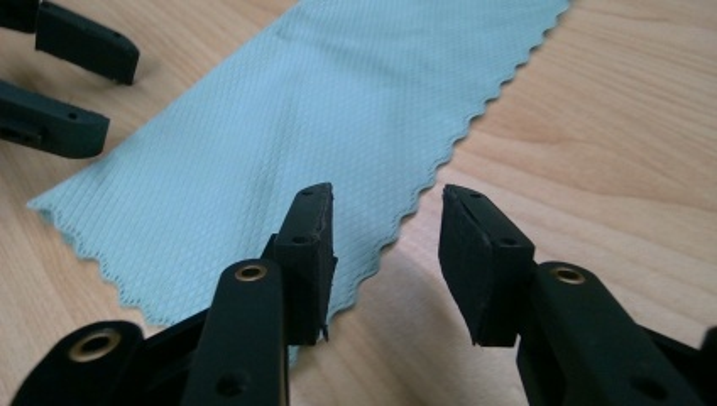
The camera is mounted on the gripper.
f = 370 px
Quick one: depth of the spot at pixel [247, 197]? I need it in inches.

5.7 inches

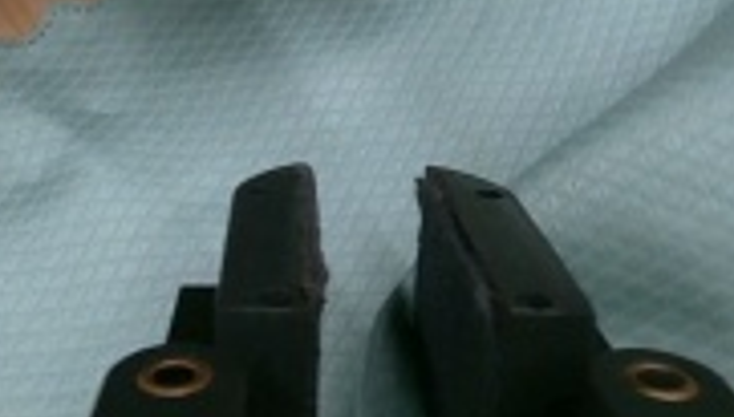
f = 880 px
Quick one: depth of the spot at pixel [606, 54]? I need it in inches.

5.8 inches

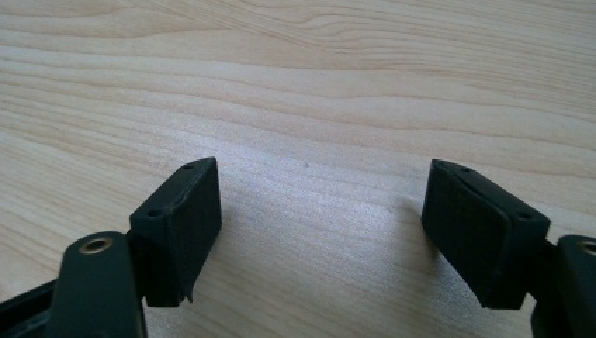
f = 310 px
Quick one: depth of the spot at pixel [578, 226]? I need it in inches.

4.1 inches

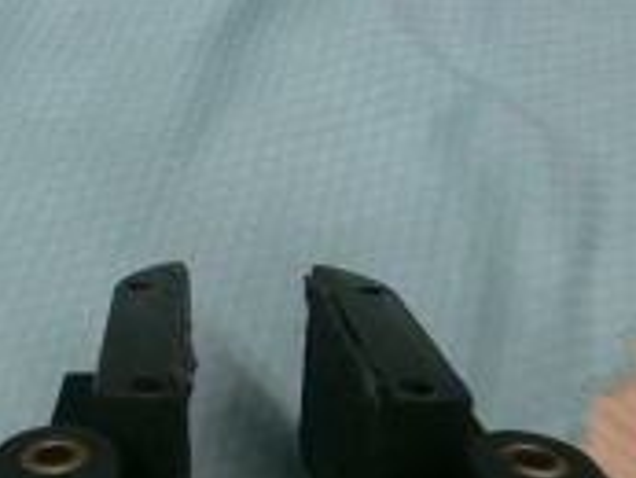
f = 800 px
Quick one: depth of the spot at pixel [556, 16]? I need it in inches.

6.7 inches

